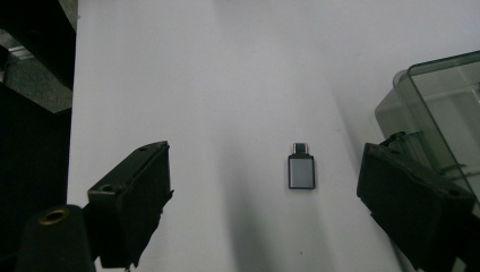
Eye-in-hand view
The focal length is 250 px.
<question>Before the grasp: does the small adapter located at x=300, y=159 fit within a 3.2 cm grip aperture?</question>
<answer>Yep.</answer>
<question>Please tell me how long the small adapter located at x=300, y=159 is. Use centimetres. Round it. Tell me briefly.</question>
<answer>close to 3 cm</answer>
